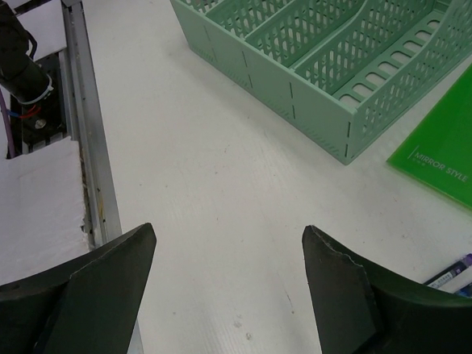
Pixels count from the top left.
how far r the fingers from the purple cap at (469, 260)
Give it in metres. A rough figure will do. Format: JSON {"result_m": 0.25}
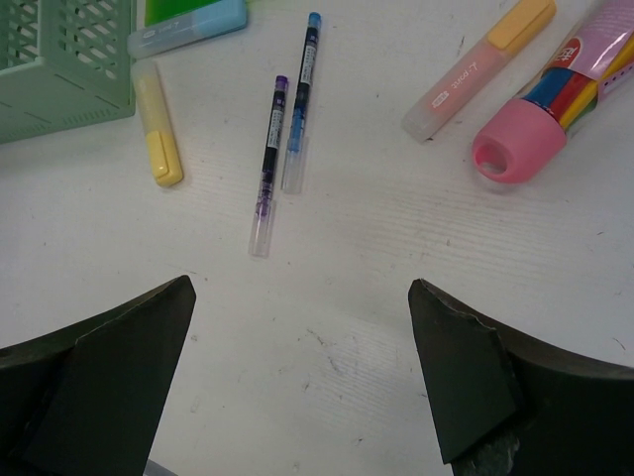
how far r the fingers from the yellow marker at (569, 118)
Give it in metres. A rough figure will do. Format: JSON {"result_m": 0.18}
